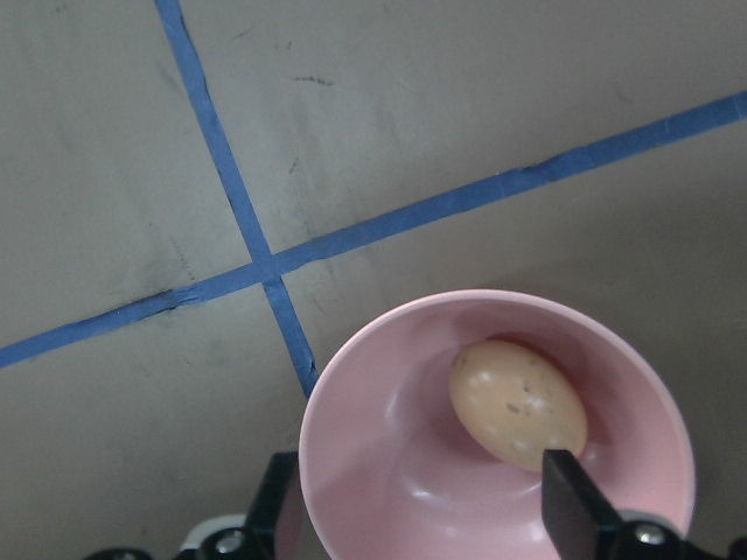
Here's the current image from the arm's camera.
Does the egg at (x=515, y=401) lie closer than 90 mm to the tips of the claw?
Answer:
yes
